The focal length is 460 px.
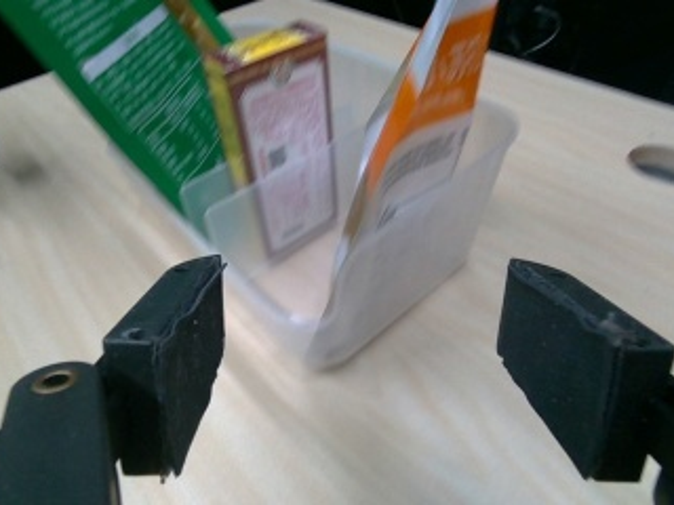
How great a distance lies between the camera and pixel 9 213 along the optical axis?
336 millimetres

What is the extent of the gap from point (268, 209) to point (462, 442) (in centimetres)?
15.3

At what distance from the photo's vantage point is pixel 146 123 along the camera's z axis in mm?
239

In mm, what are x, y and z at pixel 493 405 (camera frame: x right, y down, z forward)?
(74, 72, 219)

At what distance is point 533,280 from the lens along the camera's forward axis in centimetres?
8.7

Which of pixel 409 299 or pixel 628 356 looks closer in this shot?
pixel 628 356

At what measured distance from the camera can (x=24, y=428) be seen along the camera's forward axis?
5.3cm

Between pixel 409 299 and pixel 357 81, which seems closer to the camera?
pixel 409 299

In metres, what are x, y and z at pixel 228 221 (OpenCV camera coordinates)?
(-0.057, -0.016, 0.238)

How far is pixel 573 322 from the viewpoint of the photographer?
75 millimetres

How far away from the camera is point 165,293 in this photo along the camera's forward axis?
80 mm

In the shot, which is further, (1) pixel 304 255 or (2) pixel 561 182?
(2) pixel 561 182

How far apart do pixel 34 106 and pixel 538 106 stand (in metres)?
0.492

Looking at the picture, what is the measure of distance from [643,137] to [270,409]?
1.157ft

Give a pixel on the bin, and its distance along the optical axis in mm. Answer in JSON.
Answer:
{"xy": [420, 253], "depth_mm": 217}

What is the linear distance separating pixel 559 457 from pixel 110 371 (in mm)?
201

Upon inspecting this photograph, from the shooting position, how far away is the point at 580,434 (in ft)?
0.244

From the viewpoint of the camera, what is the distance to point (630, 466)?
71 millimetres
